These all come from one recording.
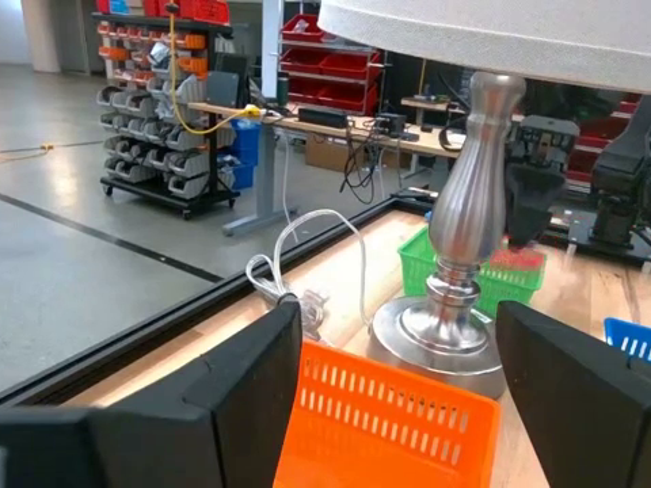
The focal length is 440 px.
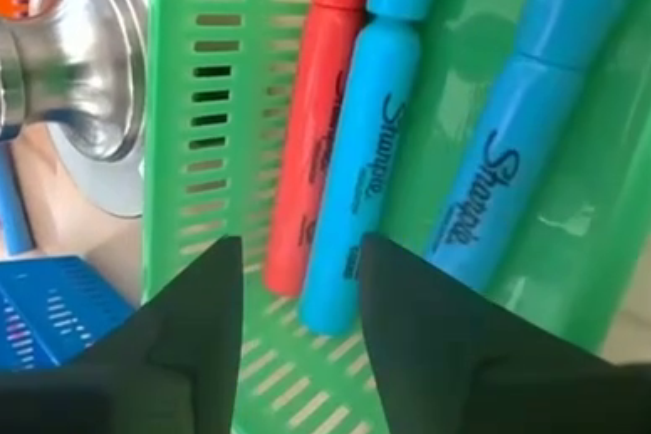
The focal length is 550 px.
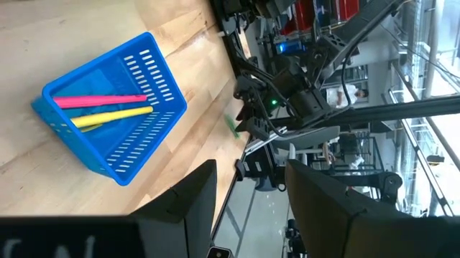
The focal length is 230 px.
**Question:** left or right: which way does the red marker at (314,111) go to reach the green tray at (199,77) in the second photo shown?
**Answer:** left

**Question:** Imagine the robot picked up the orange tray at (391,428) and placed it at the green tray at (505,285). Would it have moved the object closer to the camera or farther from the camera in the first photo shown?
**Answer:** farther

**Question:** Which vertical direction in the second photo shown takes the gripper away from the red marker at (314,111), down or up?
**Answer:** down

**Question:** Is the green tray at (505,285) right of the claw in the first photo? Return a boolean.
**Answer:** true

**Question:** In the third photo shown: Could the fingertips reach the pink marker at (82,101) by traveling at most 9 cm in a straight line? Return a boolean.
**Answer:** false

